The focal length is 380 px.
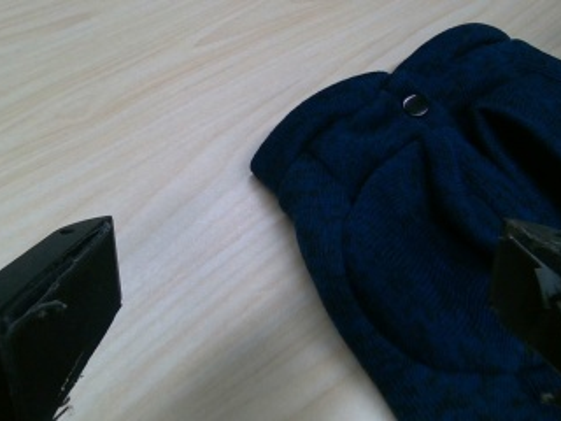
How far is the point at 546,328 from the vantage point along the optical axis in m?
0.073

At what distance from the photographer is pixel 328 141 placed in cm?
16.5

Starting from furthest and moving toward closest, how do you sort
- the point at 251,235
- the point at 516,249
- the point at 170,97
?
the point at 170,97 → the point at 251,235 → the point at 516,249

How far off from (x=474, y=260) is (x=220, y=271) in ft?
0.333

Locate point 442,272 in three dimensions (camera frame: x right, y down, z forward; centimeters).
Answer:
(6.2, 2.4, 14.6)

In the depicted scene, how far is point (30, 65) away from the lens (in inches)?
7.84

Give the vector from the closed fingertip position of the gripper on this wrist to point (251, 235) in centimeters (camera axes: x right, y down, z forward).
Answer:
(-1.9, 0.4, 5.5)

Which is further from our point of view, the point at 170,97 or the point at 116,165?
the point at 170,97

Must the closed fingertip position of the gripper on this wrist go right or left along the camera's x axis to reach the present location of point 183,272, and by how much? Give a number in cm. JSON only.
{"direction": "left", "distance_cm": 4.7}

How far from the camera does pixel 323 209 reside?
0.153 meters

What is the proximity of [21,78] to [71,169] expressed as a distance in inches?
2.65

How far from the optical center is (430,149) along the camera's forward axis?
0.540ft

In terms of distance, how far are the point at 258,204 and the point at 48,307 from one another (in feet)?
0.388

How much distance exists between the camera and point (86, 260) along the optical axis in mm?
74

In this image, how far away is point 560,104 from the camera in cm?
17.8

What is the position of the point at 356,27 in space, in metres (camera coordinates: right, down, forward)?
(0.048, -0.115, 0.239)

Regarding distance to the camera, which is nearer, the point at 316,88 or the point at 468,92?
the point at 468,92

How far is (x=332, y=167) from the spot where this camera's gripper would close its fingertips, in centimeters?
5.5

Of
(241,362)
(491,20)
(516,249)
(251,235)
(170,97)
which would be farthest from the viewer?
(491,20)

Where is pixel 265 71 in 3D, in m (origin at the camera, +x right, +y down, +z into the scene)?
(-0.009, -0.079, 0.214)

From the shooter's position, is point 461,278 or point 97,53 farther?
point 97,53

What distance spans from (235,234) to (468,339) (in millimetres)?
99

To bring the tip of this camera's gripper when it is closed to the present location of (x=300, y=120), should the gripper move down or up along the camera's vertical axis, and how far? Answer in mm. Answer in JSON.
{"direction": "up", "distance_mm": 48}

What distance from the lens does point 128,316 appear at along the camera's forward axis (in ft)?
0.482

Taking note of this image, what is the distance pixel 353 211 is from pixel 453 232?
0.041 metres

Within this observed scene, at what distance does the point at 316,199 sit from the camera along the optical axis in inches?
6.08

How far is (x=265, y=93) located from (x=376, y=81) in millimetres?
58
